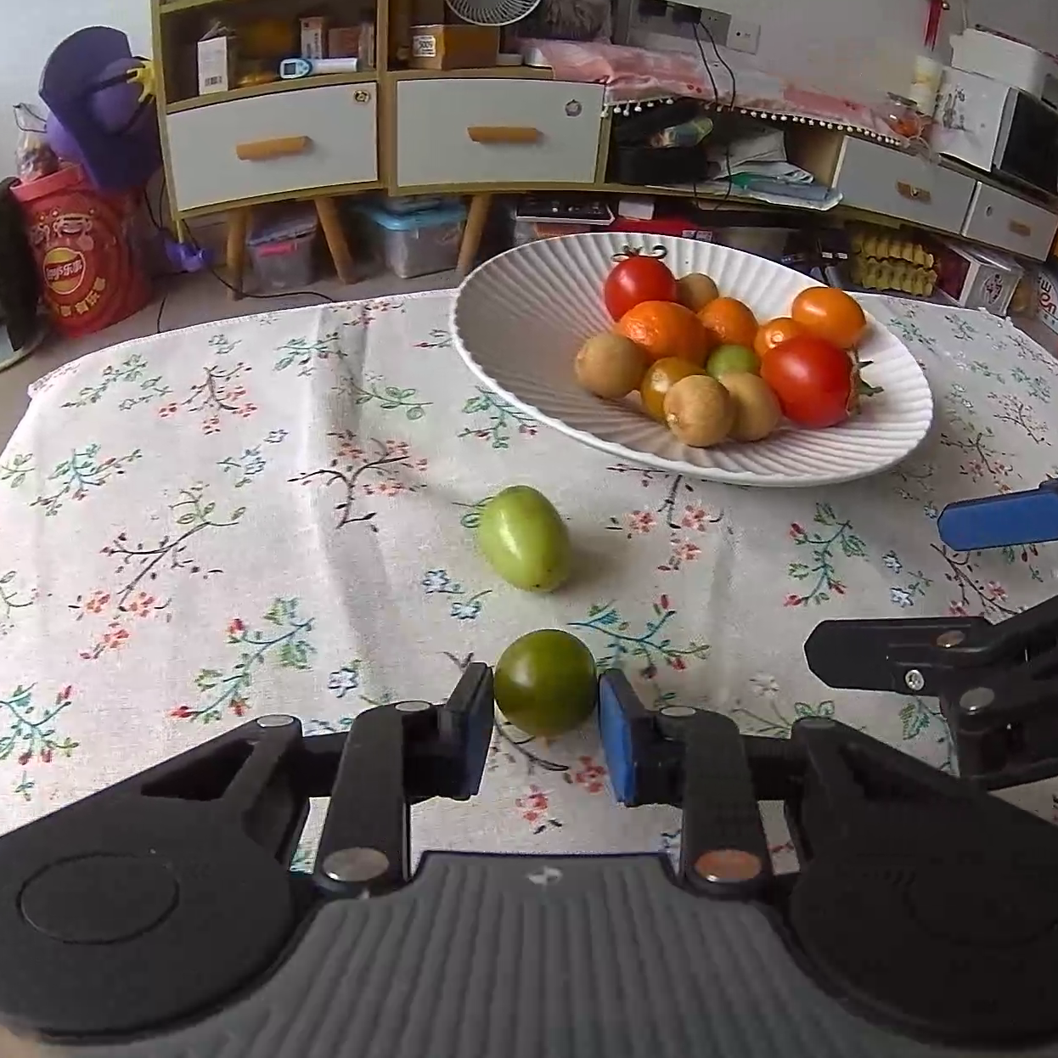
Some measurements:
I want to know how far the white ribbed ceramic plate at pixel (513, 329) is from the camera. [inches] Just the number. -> 10
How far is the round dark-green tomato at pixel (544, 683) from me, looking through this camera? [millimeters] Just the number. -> 147
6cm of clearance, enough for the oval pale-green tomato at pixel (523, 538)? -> Yes
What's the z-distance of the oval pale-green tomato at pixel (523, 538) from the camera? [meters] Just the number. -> 0.19
